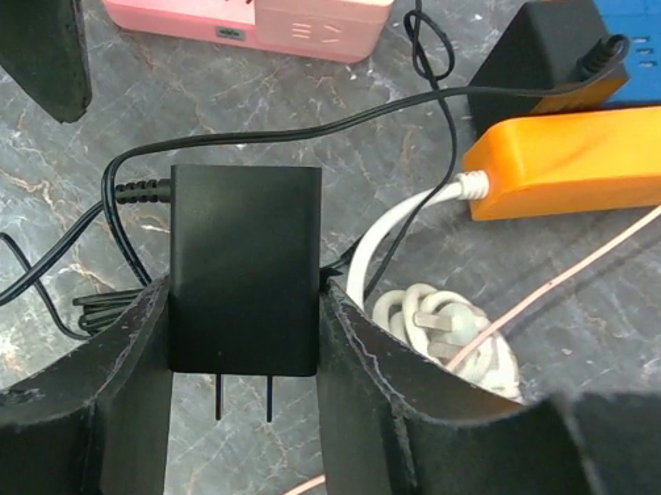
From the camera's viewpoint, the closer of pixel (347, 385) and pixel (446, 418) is pixel (446, 418).
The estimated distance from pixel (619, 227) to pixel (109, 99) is two hundred seventy-six millimetres.
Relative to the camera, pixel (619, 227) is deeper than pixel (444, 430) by two hundred sixty-five millimetres.
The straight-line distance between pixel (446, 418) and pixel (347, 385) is twenty-six millimetres.
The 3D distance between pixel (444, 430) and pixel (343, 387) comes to forty-eight millimetres.
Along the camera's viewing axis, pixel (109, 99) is two hundred ninety-three millimetres out.
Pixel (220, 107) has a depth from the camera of three hundred millimetres.
